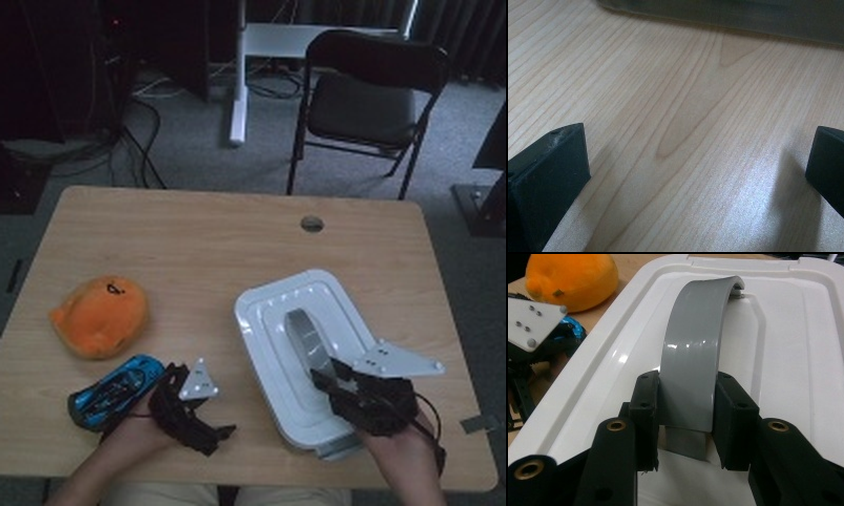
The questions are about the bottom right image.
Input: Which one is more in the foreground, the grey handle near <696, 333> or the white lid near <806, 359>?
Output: The grey handle.
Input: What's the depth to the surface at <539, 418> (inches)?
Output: 4.3 in.
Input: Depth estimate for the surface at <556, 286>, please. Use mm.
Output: 329 mm.
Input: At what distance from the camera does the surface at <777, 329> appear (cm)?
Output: 15.7 cm.
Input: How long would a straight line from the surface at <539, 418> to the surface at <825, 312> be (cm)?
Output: 19.4 cm.
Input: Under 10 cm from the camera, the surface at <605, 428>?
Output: Yes.
